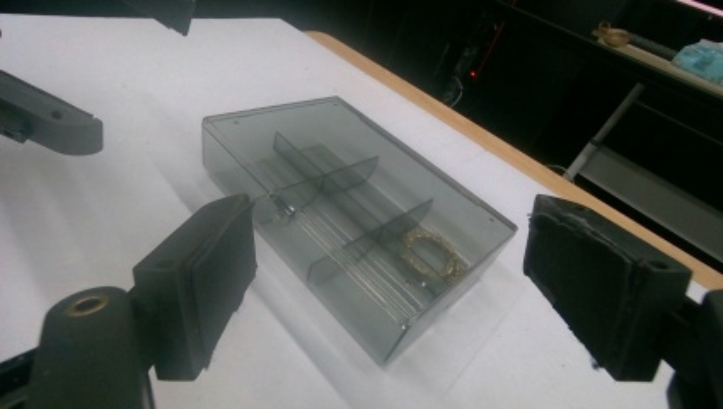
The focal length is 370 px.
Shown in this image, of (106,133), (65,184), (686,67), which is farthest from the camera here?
(686,67)

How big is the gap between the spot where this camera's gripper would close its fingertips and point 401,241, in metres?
0.16

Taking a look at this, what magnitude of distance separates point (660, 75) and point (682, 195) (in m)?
0.72

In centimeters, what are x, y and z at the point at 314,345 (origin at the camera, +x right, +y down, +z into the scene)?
(-2.4, 7.4, 19.5)

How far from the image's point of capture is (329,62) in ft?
1.67

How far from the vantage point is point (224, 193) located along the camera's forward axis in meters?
0.26

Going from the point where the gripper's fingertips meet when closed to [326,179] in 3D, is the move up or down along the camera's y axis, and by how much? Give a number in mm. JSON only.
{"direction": "up", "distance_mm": 25}

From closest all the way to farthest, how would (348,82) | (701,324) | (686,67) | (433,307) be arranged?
(701,324) < (433,307) < (348,82) < (686,67)

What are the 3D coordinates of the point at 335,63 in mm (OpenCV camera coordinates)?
(-35, -193, 509)

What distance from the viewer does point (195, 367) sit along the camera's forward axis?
0.07m

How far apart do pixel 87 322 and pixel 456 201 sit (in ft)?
0.79

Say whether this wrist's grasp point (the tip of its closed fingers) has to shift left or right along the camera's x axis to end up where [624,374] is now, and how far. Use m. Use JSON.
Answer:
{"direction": "right", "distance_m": 0.041}

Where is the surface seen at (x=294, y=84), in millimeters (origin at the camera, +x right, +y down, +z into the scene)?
(-76, -138, 425)

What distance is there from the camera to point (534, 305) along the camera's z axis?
0.26 metres

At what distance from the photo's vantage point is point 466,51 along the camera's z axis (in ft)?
6.06

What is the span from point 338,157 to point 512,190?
183 millimetres

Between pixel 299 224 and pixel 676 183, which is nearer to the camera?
pixel 299 224

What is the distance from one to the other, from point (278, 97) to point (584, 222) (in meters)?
0.36

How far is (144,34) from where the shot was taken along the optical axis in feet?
1.37

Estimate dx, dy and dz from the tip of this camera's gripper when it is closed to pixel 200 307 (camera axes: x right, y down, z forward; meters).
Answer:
(-0.038, 0.012, -0.045)

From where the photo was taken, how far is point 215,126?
9.58 inches

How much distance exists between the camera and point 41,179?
0.23m

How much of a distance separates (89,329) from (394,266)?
0.20m

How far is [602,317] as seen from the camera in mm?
73

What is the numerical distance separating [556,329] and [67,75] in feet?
1.43

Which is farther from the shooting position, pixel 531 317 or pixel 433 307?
pixel 531 317

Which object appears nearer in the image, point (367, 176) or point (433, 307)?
point (433, 307)
